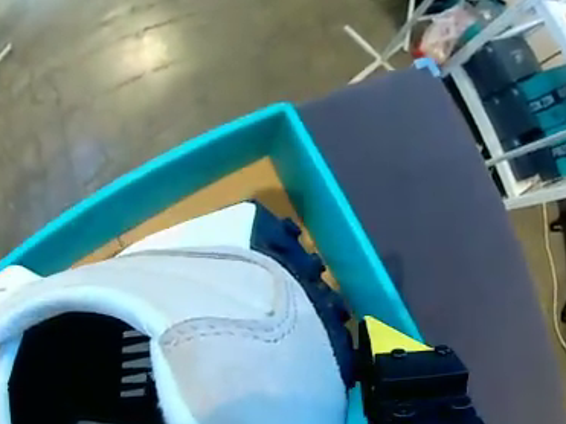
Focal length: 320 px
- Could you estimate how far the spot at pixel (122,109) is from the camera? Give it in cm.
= 114.7
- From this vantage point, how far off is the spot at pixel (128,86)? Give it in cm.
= 116.0
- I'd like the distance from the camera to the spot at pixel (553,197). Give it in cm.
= 101.8
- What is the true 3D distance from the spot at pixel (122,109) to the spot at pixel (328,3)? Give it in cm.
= 109.0
